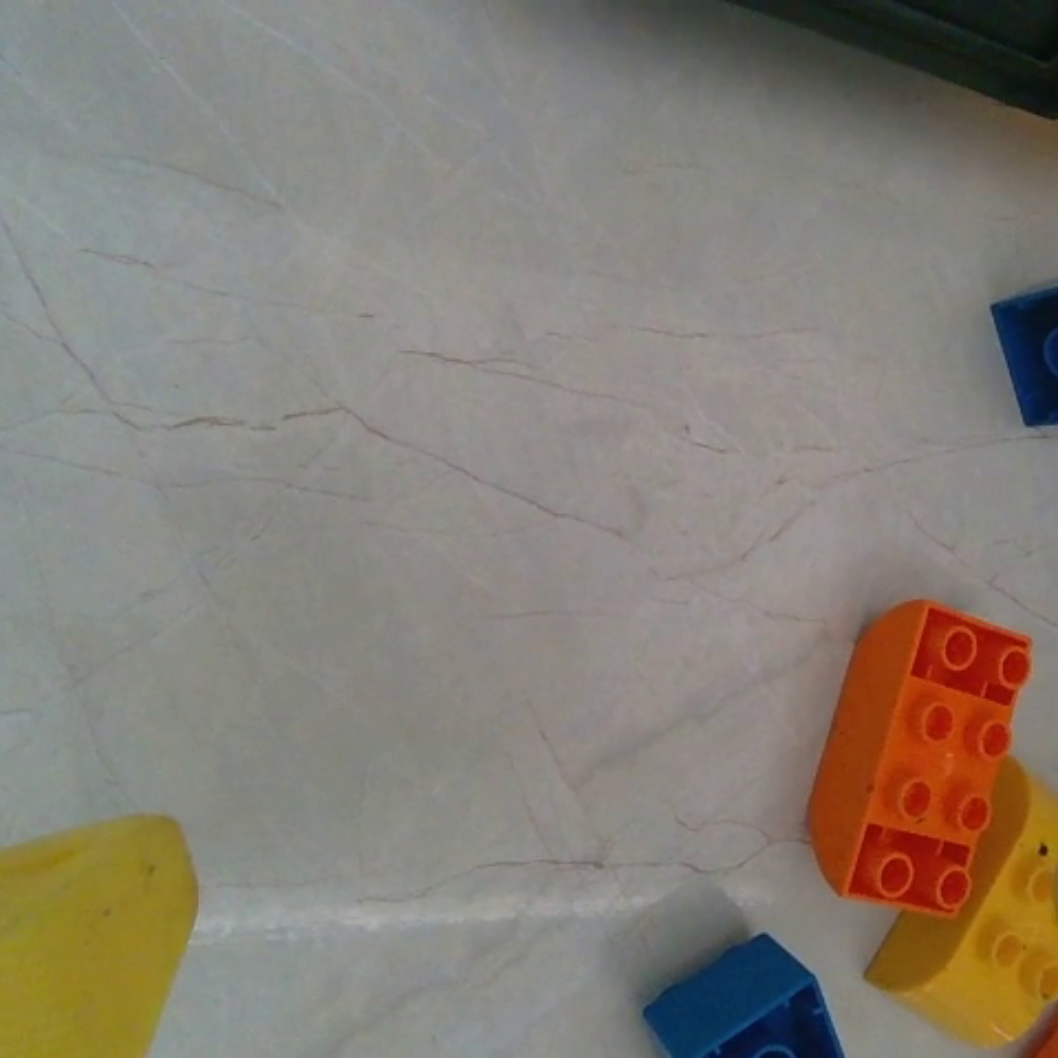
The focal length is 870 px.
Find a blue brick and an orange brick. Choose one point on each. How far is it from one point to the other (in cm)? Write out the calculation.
Blue brick: pixel (752, 1001), depth ≈ 16.6 cm
Orange brick: pixel (920, 737), depth ≈ 17.6 cm
Gap in the image plane ≈ 6.1 cm
Depth gap = 17.6 - 16.6 = 1.0 cm
Total distance = √(gap in the image plane² + depth gap²) = √(6.1² + 1.0²) = 6.2 cm
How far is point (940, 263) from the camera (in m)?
0.201
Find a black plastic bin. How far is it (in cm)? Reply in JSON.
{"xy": [1037, 56], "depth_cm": 16.6}
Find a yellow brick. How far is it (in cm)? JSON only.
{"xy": [984, 970], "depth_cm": 18.9}
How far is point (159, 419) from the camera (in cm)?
14.5
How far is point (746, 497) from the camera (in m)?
0.185
